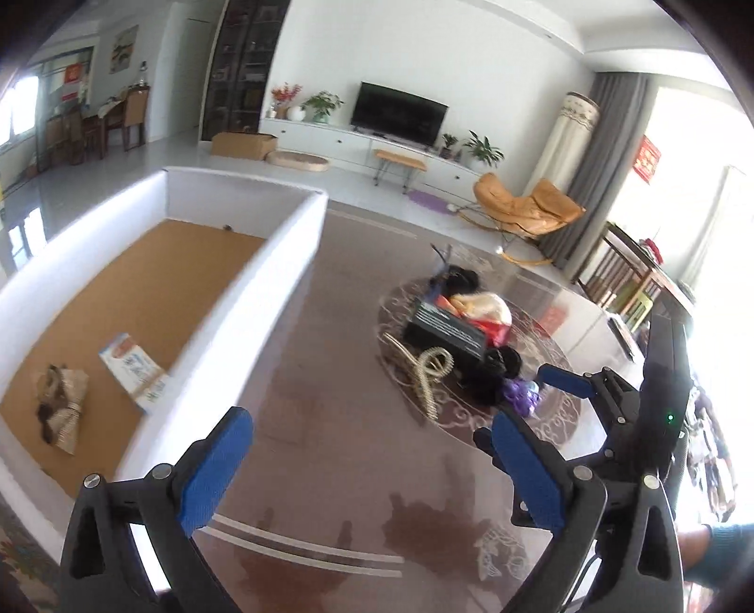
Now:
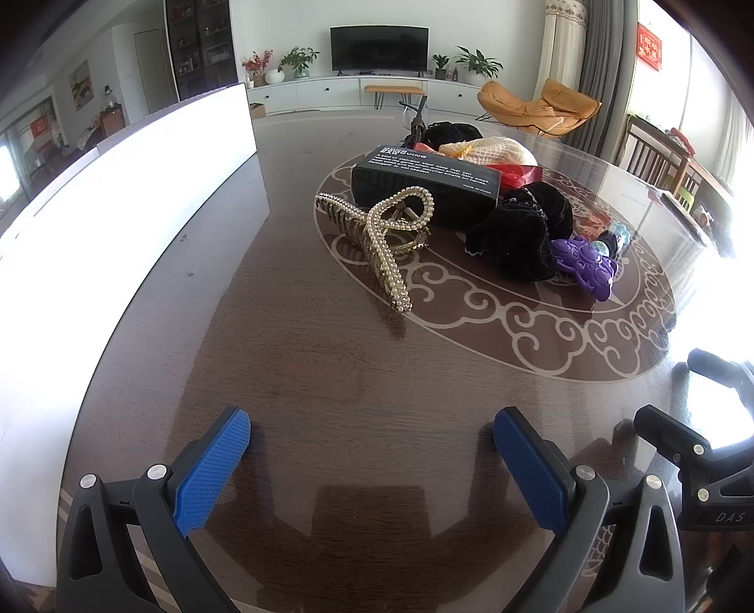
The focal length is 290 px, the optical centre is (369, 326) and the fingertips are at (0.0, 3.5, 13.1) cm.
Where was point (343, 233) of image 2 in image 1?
[394, 360]
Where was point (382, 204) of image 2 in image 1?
[424, 355]
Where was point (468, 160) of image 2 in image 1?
[470, 317]
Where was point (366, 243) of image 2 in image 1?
[415, 378]
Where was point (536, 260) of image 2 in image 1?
[495, 397]
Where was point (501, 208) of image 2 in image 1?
[483, 364]
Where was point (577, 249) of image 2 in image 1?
[517, 388]
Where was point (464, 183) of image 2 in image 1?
[466, 346]
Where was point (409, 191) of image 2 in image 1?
[439, 350]
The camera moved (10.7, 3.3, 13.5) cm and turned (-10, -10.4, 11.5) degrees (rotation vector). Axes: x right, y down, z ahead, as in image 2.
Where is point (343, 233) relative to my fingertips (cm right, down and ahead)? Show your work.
Match in image 1: (394, 360)
Lens distortion: small
With the camera's turn undone = (394, 360) rotated by (10, 10.4, -11.5) degrees = (449, 298)
Disparity in x = 449 - 343 = 106 px
Pixels from centre = 449 - 369 = 80 px
Depth = (focal length * move right - pixels from centre * move ahead) / disparity = (290 * 10.7 - 80 * 13.5) / 106 = (3103 - 1080) / 106 = 2023 / 106 = 19.1 cm
Right of the camera ≈ -1.8 cm
Down from the camera ≈ -6.4 cm
From the fingertips = (right, down, depth) - fingertips = (-1.8, -6.4, 19.1) - (0.0, 3.5, 13.1) = (-1.8, -9.9, 6.0) cm
Would the fingertips close on that exact spot? no
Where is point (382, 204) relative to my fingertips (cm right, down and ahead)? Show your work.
Match in image 1: (424, 355)
Lens distortion: small
With the camera's turn undone = (424, 355) rotated by (10, 10.4, -11.5) degrees = (481, 287)
Disparity in x = 481 - 382 = 99 px
Pixels from centre = 481 - 369 = 112 px
Depth = (focal length * move right - pixels from centre * move ahead) / disparity = (290 * 10.7 - 112 * 13.5) / 99 = (3103 - 1512) / 99 = 1591 / 99 = 16.1 cm
Right of the camera ≈ 0.8 cm
Down from the camera ≈ -7.3 cm
From the fingertips = (right, down, depth) - fingertips = (0.8, -7.3, 16.1) - (0.0, 3.5, 13.1) = (0.8, -10.8, 3.0) cm
Would the fingertips close on that exact spot? no
